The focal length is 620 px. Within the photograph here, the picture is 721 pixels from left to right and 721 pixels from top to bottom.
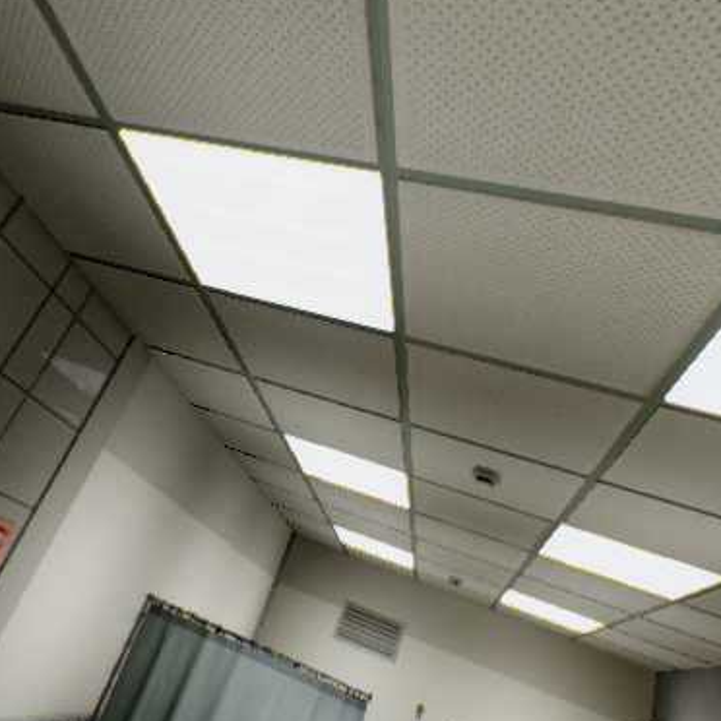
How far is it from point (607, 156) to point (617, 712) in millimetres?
8371

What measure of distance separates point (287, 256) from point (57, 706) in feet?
12.3

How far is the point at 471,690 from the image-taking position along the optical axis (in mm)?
8216

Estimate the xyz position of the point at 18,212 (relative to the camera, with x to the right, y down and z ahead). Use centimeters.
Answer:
(-160, -69, 271)

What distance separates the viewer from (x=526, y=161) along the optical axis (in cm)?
163

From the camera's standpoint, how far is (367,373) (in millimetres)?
3160

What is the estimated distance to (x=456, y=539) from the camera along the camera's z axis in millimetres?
5736

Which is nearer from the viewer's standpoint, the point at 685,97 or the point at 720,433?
the point at 685,97

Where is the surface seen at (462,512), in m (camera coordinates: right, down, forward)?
(0.74, 1.13, 4.86)

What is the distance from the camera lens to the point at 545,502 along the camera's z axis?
3985mm

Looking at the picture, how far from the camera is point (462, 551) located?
608cm

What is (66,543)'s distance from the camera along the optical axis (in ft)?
12.4

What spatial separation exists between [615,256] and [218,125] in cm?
125

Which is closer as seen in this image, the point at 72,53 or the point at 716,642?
the point at 72,53

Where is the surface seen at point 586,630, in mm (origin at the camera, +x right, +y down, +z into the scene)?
(2481, 3000, 7419)

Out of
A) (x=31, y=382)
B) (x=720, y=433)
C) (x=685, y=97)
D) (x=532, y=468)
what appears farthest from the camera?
(x=532, y=468)

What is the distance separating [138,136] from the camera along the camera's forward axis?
2037 millimetres

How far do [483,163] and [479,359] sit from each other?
1.13 metres

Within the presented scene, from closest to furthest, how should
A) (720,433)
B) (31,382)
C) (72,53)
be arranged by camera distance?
1. (72,53)
2. (720,433)
3. (31,382)

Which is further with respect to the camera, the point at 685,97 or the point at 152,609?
the point at 152,609

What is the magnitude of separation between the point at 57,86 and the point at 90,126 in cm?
18

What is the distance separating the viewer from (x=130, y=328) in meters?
3.79

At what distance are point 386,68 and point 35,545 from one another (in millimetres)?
3282
